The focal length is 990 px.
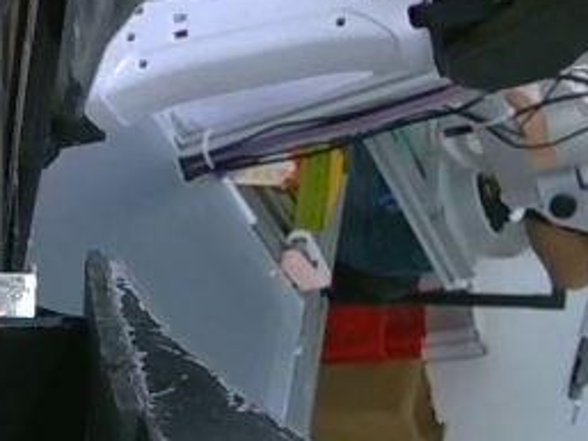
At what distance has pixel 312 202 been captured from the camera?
46.49 inches

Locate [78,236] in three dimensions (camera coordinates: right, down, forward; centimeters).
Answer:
(-17.3, 1.4, 78.3)

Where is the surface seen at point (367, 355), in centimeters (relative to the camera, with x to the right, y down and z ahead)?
(17.8, 36.4, 289.9)

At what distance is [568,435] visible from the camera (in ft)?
8.990

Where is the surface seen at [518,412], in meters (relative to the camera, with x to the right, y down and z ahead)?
(0.588, 0.523, 3.052)

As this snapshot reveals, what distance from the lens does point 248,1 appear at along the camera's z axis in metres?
0.554

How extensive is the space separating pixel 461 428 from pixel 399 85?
2344 mm

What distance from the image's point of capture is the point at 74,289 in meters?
0.763

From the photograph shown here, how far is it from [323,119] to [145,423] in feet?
2.767

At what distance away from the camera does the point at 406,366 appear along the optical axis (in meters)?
2.868

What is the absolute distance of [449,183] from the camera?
1572 millimetres

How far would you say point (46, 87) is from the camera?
18.0cm

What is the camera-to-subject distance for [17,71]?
16.7cm

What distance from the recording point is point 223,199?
1.035 m
